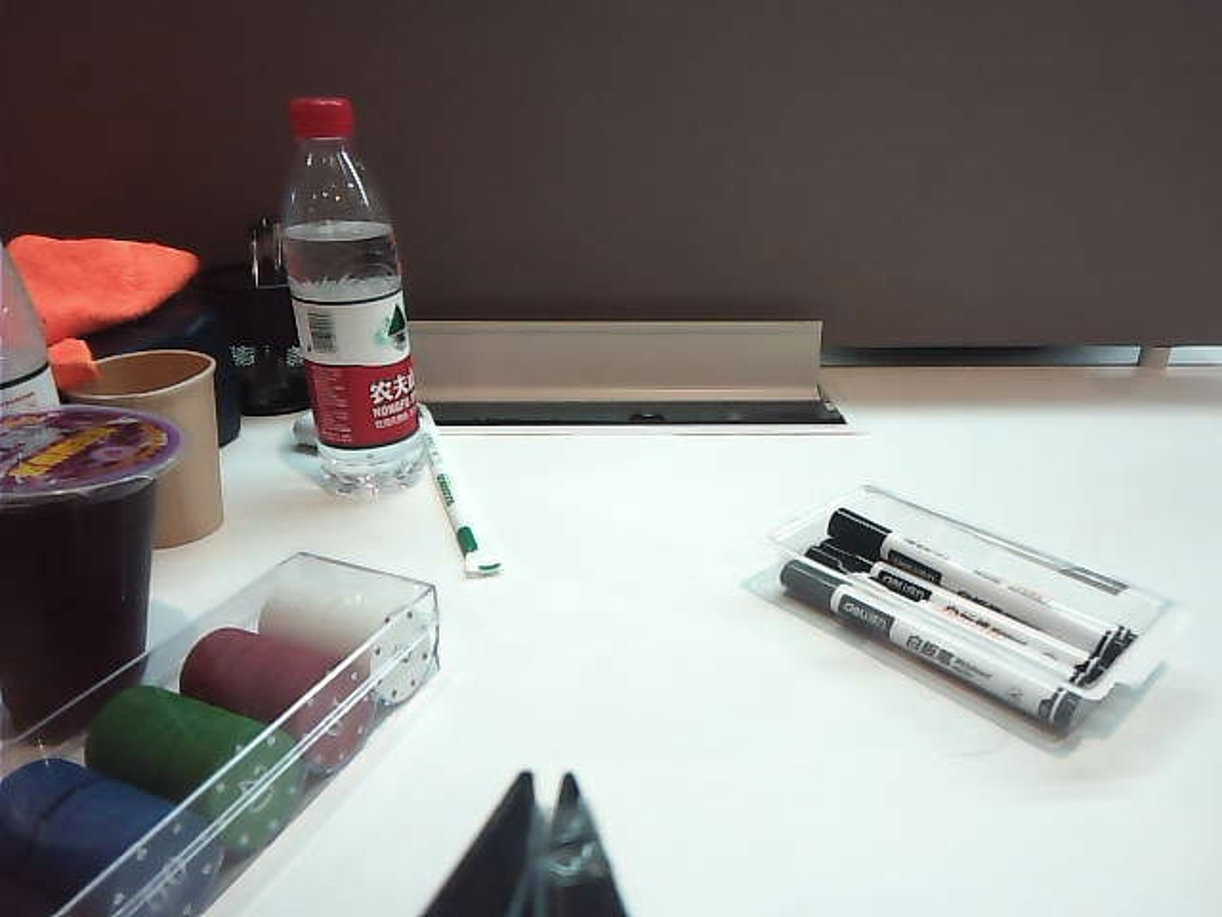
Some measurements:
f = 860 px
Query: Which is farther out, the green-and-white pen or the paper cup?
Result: The green-and-white pen lies farther out.
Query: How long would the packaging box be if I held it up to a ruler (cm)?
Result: 16.7 cm or so.
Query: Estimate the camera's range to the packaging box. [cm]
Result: About 38.1 cm from the camera.
